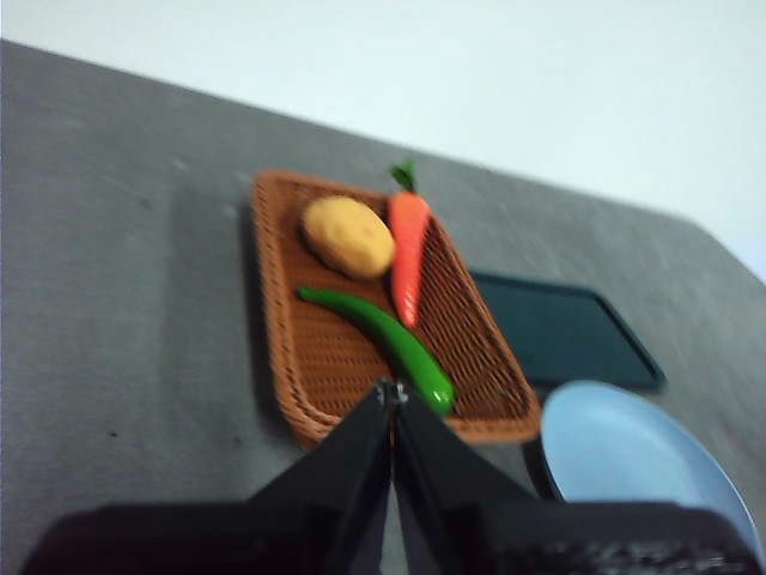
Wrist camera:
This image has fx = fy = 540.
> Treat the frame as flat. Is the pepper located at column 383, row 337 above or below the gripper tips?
Above
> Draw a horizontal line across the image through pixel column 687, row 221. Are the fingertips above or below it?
Below
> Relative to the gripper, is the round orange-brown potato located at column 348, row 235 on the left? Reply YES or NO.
YES
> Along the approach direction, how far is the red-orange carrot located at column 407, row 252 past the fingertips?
About 37.3 cm
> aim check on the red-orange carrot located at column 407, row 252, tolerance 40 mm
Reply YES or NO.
NO
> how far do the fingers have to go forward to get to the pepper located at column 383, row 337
About 28.3 cm
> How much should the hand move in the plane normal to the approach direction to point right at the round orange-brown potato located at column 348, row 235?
Left by 3.8 cm; down by 5.0 cm
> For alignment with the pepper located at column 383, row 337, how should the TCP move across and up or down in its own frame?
Left by 0.8 cm; down by 11.5 cm
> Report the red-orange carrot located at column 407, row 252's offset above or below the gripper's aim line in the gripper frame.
Down by 7.2 cm
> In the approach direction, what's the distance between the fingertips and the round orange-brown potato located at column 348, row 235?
About 34.8 cm
